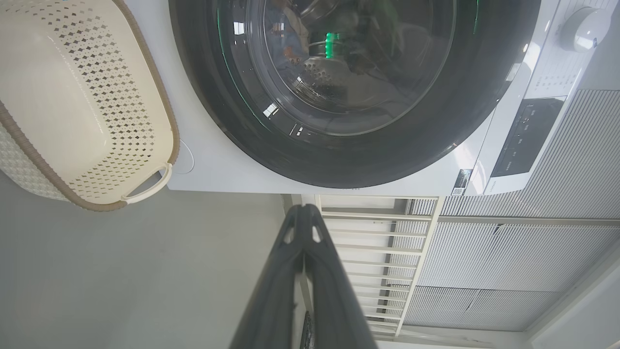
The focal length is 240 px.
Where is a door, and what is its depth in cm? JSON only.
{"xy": [232, 111], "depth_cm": 37.4}
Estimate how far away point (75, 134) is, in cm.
38.5
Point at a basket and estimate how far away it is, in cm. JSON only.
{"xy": [155, 97], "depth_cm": 40.9}
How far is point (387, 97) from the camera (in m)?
0.373
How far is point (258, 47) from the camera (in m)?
0.379
